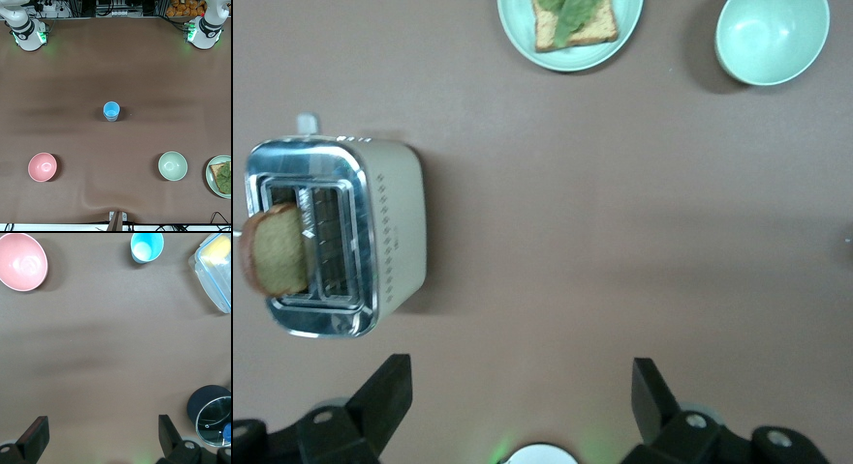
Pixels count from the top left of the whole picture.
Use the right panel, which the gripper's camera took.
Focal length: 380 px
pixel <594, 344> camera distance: 0.642 m
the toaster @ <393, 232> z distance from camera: 0.489 m
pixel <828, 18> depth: 0.466 m
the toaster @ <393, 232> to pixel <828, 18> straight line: 0.613 m
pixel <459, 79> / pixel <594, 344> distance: 0.480 m
